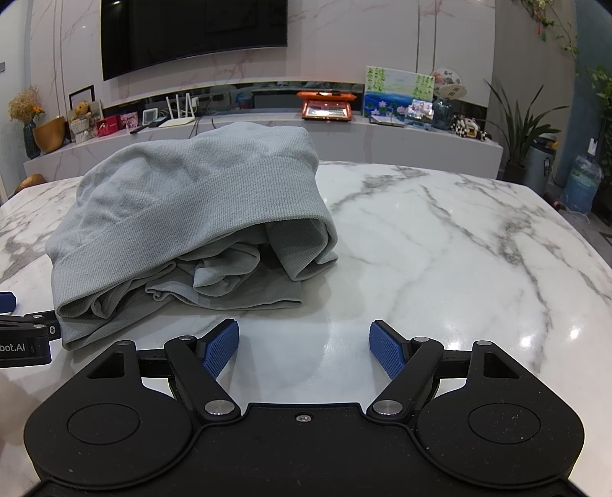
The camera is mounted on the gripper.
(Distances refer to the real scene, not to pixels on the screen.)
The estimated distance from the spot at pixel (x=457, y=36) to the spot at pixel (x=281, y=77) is 40.6in.
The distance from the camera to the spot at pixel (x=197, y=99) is 55.2in.
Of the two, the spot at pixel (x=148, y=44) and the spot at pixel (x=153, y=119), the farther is the spot at pixel (x=153, y=119).
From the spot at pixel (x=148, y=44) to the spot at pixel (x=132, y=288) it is 68.4in.
